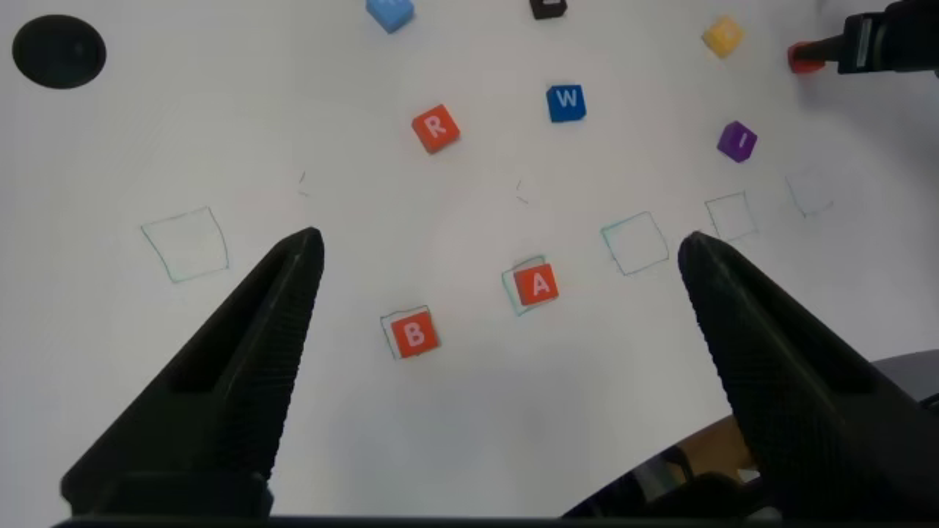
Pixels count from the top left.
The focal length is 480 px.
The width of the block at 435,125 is three centimetres.
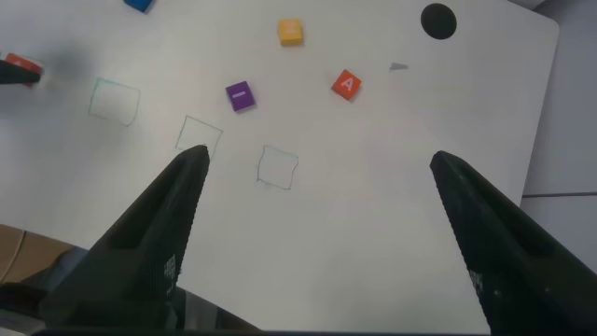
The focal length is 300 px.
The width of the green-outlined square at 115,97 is six centimetres.
